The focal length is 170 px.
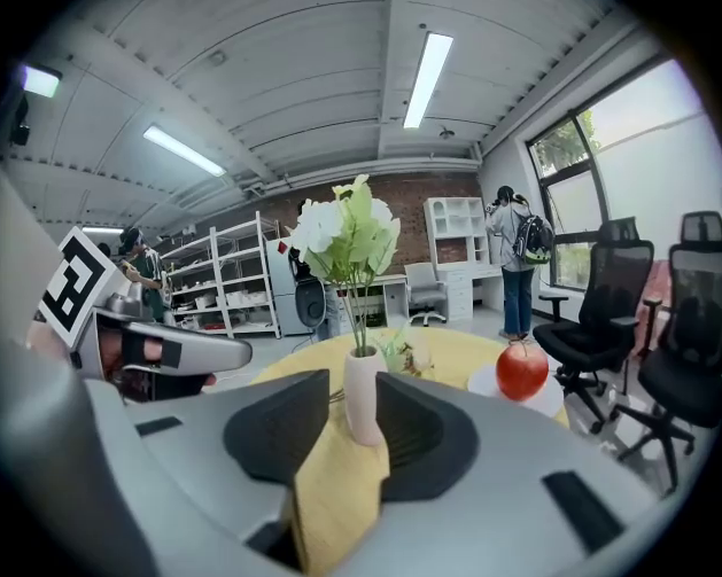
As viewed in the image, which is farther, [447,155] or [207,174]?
[447,155]

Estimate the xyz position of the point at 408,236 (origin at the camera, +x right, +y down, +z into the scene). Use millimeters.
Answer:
(783, -857, 2778)

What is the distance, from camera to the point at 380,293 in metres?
2.776

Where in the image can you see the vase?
[362,399]

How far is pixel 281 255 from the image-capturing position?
2342 mm

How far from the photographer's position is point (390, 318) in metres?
2.590

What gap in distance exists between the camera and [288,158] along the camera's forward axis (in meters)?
2.259

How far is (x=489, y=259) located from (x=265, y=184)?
404.0 centimetres

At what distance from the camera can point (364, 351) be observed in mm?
193

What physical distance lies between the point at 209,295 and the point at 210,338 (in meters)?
3.743

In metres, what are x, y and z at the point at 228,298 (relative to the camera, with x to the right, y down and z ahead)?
(-2.168, 0.169, 2.432)

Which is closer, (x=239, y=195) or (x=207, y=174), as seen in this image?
(x=207, y=174)

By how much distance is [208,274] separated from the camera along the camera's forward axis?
112.15 inches

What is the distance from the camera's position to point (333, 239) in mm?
150

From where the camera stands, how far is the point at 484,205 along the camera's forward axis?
261.0 centimetres

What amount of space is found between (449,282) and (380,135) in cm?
219.7

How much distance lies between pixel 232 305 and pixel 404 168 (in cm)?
359.3
